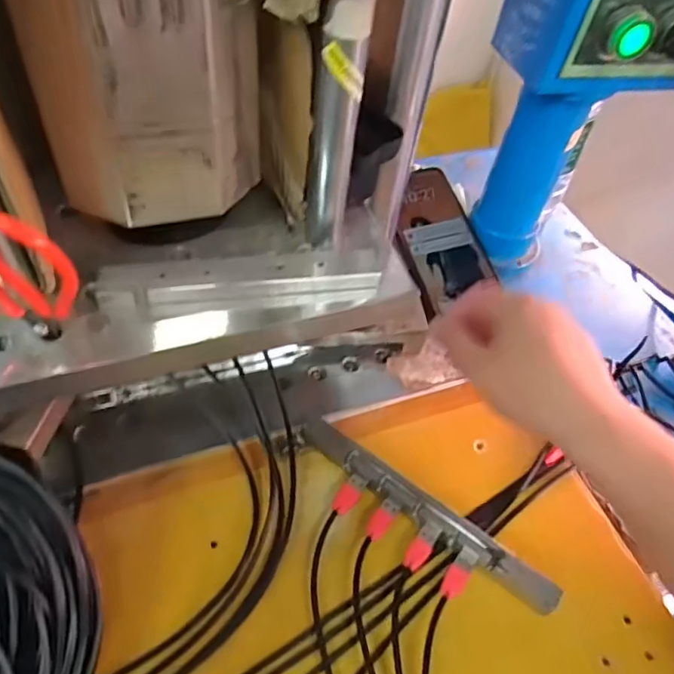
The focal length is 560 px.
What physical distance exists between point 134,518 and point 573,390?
0.293 metres

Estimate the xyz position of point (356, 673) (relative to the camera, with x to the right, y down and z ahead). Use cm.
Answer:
(1.1, 19.6, 33.0)

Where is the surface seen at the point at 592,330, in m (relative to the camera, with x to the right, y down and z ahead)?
(0.247, -0.007, 0.546)

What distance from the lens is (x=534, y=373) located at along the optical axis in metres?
0.345

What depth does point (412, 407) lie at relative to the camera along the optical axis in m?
0.443

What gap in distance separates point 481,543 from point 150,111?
31.9 centimetres

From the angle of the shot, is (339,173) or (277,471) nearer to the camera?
(339,173)

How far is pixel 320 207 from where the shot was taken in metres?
0.359

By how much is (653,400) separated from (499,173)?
0.235m

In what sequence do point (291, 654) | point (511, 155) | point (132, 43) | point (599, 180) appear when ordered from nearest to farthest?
1. point (132, 43)
2. point (291, 654)
3. point (511, 155)
4. point (599, 180)

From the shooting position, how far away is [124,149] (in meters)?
0.281

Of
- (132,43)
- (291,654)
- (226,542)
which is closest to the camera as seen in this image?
(132,43)

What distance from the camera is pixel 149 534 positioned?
0.371 metres

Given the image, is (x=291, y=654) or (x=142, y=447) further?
(x=142, y=447)

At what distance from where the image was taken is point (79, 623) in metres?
0.293

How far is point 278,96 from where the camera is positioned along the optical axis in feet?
1.118

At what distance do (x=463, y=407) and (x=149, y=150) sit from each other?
0.945 feet

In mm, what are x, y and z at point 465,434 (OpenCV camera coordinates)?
(99, 75, 437)

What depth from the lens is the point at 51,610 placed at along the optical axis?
0.291m

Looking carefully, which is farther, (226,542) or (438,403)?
(438,403)

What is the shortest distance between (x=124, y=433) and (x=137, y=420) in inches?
0.53

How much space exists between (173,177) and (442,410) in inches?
10.36

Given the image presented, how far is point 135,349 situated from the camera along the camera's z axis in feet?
1.275
